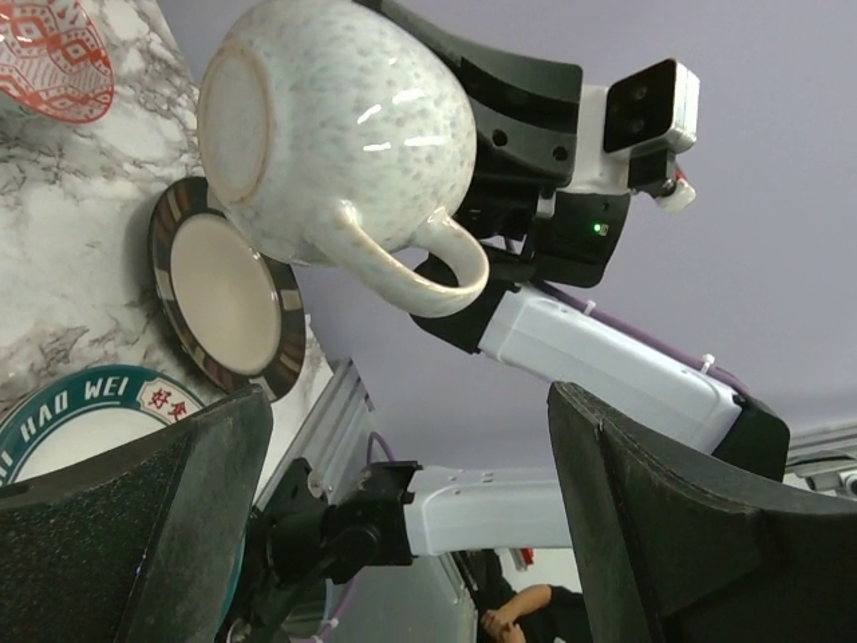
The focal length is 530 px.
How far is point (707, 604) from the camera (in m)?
0.066
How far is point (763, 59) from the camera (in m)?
0.523
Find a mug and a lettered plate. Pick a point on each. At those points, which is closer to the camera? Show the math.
Mug: pixel (338, 127), depth ≈ 16.0 cm
Lettered plate: pixel (102, 407), depth ≈ 33.5 cm
Comparison: 16.0 < 33.5
Closer: mug
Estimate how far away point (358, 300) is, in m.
0.700
